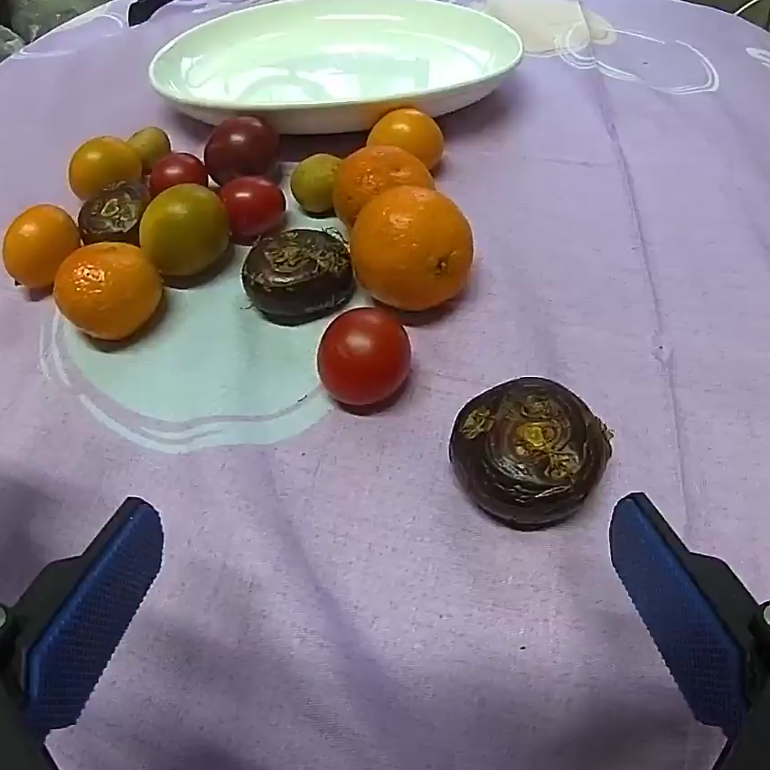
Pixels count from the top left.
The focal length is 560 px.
**Is the 1 cm finger gap wide enough to fit the dark red tomato at (363, 358)?**
no

**If the robot picked up the dark red tomato at (363, 358) and set it down at the white plate at (307, 64), would the object move farther from the camera or closer to the camera?**
farther

**In this photo, which way must the purple cloth at (363, 692) travel vertically to reach the white plate at (307, 64): up or down?**
up

**When the white plate at (307, 64) is moved over to the purple cloth at (363, 692), does it end up farther from the camera or closer to it?**
closer

**To get the purple cloth at (363, 692) to the dark red tomato at (363, 358), which way does it have to go in the frame: down or up?**
up

